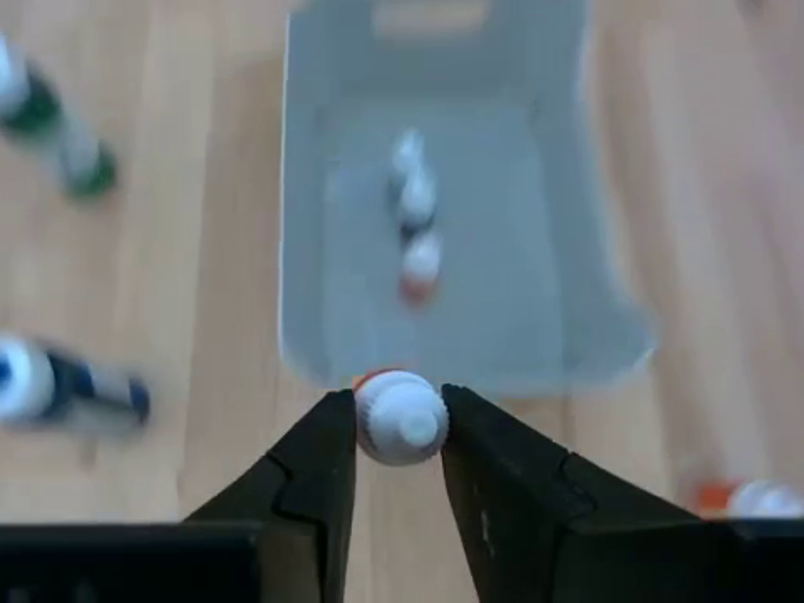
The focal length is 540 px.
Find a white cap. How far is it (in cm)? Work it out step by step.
Location: (402, 419)
Edge pixels: (399, 370), (406, 464)
Span in pixels = √((406 - 399)² + (464 - 370)²) = 94 px
Physical span ≈ 1.6 cm
Distance = focal length · physical span / span in pixels = 540 · 1.6 / 94 = 9.2 cm
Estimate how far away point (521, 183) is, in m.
0.299
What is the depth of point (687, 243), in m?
0.283
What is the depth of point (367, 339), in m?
0.280
